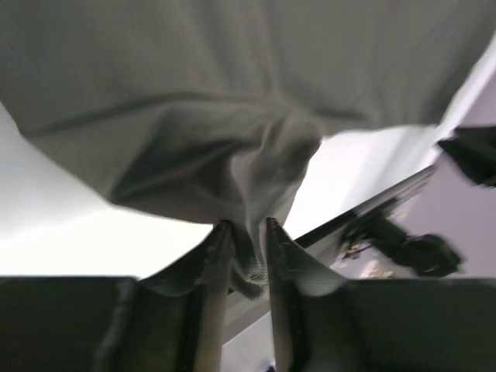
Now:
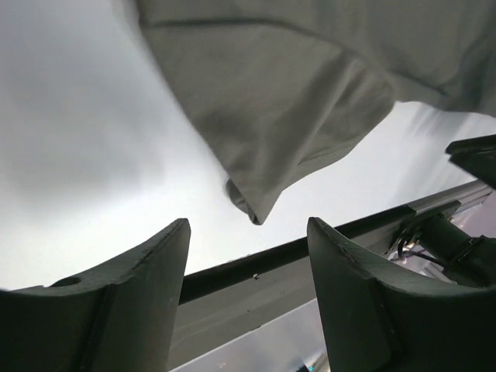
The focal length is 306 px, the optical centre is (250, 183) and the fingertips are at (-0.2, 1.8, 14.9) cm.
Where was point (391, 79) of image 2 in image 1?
[314, 120]
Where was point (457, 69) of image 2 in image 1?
[376, 96]
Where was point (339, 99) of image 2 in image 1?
[267, 146]
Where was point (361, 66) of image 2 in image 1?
[279, 115]
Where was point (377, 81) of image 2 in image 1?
[298, 124]
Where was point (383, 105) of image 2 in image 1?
[309, 141]
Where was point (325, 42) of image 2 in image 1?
[241, 102]
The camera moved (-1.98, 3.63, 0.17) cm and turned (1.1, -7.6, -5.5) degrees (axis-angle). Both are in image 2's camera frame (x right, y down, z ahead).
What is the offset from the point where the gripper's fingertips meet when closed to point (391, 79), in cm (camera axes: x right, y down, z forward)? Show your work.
In image 1: (314, 120)
Lens distortion: small
With the camera's turn undone = (314, 120) rotated by (-1.1, 7.6, 5.5) degrees = (363, 132)
Parallax in y = 132 − 79 = 53 px
Pixels from centre = 132 − 183 = -51 px
Depth = (focal length × move down − pixels from centre × move ahead) ÷ parallax = (306 × 3.63 − (-51) × 0.17) ÷ 53 = (1110.78 − (-8.67)) ÷ 53 = 1119.45 ÷ 53 = 21.1 cm
Right of the camera = (x − centre x) × depth ÷ focal length = (391 − 250) × 21.1 ÷ 306 = 9.7 cm
Down from the camera = (y − centre y) × depth ÷ focal length = (79 − 183) × 21.1 ÷ 306 = -7.2 cm
Offset = (right, down, depth) − fingertips = (9.7, -7.2, 21.1) − (-0.2, 1.8, 14.9) = (9.9, -9.0, 6.2) cm
Between the fingers? no
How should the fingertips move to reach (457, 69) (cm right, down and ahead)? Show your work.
In image 1: (376, 96)
Lens distortion: small
With the camera's turn undone = (376, 96) rotated by (-1.1, 7.6, 5.5) degrees = (434, 112)
Parallax in y = 112 − 69 = 43 px
Pixels from centre = 112 − 183 = -71 px
Depth = (focal length × move down − pixels from centre × move ahead) ÷ parallax = (306 × 3.63 − (-71) × 0.17) ÷ 43 = (1110.78 − (-12.07)) ÷ 43 = 1122.85 ÷ 43 = 26.1 cm
Right of the camera ≈ 17.9 cm
Down from the camera ≈ -9.7 cm
Offset = (right, down, depth) − fingertips = (17.9, -9.7, 26.1) − (-0.2, 1.8, 14.9) = (18.1, -11.5, 11.2) cm
Between the fingers? no
